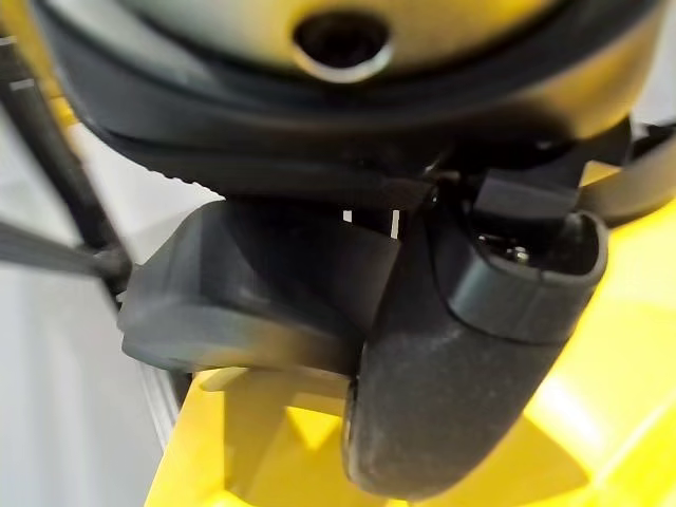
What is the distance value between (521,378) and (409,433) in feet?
0.098

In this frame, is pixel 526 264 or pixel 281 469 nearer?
pixel 526 264

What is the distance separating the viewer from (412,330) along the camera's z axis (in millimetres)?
71

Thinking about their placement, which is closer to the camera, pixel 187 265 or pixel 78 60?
pixel 78 60

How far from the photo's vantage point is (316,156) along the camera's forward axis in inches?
2.38

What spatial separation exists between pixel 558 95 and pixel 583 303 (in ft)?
0.124

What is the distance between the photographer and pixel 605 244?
6.3cm

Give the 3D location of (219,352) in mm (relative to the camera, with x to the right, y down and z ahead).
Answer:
(-40, 25, 95)

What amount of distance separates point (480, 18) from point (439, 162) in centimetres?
2.3

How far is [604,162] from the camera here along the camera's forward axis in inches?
2.40

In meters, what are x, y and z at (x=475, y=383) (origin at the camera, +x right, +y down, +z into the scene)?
(0.027, 0.026, 0.070)

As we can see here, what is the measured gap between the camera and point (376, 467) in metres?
0.085

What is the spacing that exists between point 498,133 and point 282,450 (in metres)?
0.133

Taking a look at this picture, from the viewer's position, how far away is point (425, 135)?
0.058 metres

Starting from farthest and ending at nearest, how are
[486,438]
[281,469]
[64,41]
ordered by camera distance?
[281,469]
[486,438]
[64,41]

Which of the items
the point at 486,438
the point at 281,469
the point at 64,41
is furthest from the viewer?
the point at 281,469

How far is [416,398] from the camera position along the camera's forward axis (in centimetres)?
7.5

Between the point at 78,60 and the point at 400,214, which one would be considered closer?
the point at 78,60

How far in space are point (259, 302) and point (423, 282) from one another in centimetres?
4.3

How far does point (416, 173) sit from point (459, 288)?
0.082 ft

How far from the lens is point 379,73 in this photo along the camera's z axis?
5.1 cm

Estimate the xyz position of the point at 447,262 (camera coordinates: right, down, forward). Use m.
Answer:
(0.019, -0.001, 0.063)

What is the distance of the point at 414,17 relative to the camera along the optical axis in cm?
4.4
